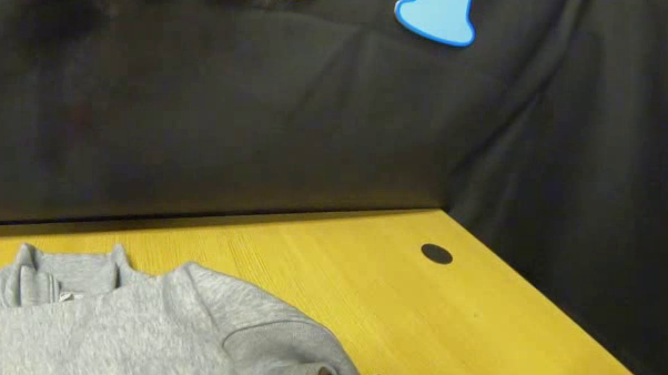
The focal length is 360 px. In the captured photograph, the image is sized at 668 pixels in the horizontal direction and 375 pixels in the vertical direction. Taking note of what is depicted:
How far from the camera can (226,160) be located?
0.411 m

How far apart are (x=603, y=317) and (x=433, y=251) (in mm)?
391

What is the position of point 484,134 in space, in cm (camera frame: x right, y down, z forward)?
(25.8, -11.1, 57.5)

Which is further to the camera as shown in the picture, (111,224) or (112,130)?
(111,224)

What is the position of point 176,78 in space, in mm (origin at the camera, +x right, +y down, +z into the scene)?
(-162, -133, 329)

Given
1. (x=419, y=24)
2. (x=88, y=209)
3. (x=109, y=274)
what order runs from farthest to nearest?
(x=419, y=24)
(x=88, y=209)
(x=109, y=274)

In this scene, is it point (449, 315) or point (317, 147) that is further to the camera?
point (317, 147)

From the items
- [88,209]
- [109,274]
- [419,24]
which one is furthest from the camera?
[419,24]

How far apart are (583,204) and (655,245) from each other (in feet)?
0.554

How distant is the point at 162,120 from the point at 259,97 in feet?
0.363

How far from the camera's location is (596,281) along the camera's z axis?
50.6cm

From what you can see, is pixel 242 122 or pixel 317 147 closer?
pixel 242 122

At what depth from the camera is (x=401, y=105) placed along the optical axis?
0.477 metres

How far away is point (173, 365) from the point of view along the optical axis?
0.202m

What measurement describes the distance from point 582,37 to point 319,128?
53.7 centimetres

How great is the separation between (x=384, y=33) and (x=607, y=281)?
0.600 metres

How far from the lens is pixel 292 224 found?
499mm

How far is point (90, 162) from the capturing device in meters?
0.330

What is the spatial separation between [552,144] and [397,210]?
0.327 metres

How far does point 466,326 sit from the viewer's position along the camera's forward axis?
36.9 centimetres

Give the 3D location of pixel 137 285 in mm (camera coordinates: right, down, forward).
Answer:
(-172, 89, 263)

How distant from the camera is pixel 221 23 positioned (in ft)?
1.038

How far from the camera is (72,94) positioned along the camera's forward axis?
0.279 metres
